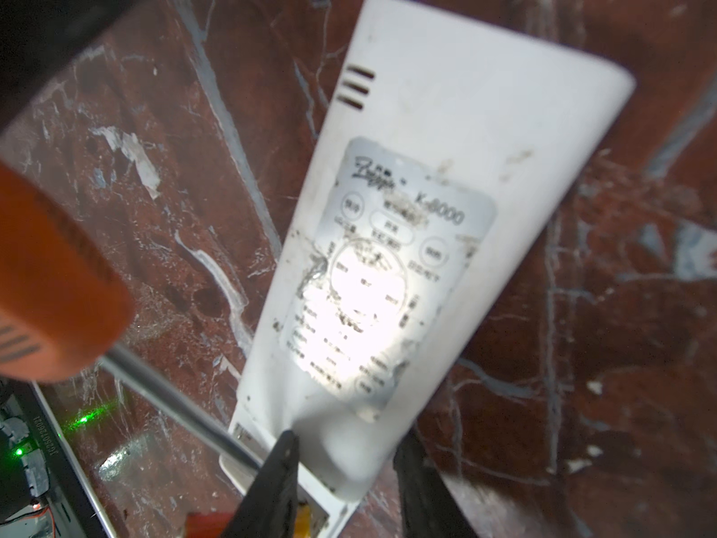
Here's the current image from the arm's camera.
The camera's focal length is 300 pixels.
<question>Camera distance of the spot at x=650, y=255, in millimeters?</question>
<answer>66 mm</answer>
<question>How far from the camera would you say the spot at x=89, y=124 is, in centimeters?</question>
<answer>14.4 cm</answer>
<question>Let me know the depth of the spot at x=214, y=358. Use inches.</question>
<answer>5.2 in</answer>
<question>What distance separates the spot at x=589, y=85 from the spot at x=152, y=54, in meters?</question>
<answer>0.147 m</answer>
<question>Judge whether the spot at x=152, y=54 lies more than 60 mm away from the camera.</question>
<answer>yep</answer>
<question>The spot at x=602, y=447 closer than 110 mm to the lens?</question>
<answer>yep</answer>
